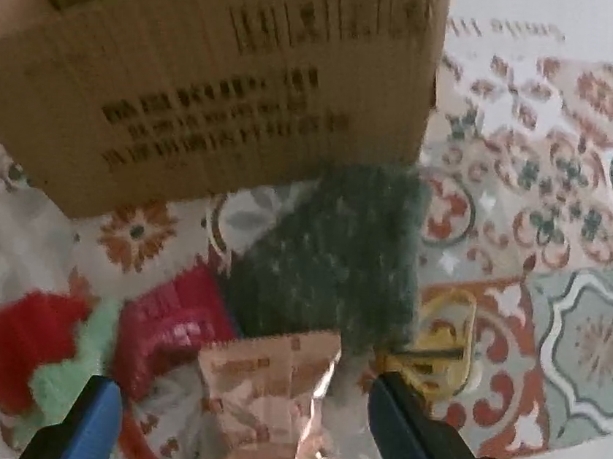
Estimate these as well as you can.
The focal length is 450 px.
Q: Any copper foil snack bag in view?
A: Yes
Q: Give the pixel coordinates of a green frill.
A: <68, 381>
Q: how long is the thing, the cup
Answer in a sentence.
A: I don't see the cup anywhere in the frame.
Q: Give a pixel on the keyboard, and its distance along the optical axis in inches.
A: No keyboard in view, so I can't say.
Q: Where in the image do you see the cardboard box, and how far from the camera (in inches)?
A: <214, 68>, 7.2 inches
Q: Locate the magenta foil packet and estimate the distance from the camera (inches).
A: <166, 334>, 8.7 inches
